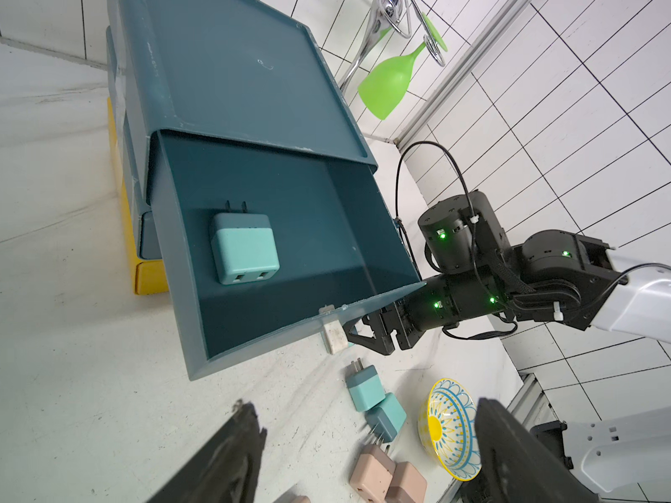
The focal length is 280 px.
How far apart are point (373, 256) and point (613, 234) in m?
0.58

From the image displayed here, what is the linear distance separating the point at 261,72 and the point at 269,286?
171 millimetres

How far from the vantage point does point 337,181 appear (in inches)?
12.26

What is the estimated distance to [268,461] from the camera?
0.31 metres

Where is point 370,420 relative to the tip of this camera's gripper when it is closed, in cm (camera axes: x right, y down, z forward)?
(4.0, 16.6, 28.9)

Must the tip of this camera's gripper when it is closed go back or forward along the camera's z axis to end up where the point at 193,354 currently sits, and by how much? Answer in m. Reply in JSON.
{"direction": "forward", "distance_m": 0.063}

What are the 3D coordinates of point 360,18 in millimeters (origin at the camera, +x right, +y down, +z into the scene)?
(51, -431, 554)

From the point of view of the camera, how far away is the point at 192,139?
23.3 centimetres

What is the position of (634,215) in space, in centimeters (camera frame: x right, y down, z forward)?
(58.8, -6.7, 50.2)

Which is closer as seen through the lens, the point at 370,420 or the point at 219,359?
the point at 219,359

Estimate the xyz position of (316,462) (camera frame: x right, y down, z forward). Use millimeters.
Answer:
(-20, 233, 335)

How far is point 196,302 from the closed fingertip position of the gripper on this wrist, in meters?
0.10

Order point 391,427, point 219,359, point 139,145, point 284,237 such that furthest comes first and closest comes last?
point 391,427, point 284,237, point 139,145, point 219,359

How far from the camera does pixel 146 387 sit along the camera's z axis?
290 mm

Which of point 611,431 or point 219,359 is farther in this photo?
point 611,431

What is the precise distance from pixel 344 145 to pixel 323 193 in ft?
0.19

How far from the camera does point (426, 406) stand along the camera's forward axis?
15.66 inches

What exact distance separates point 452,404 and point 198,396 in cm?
37.5

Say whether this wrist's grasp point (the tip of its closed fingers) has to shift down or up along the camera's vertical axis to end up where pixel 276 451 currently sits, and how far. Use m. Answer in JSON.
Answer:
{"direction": "down", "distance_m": 0.157}

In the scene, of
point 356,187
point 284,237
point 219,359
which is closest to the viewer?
point 219,359

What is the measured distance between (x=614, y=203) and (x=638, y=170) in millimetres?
66

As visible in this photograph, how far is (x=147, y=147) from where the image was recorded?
167mm

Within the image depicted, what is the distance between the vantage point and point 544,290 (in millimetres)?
233

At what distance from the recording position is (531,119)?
62.7 centimetres

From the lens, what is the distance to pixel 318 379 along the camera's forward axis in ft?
1.26

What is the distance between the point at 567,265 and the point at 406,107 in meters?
0.68
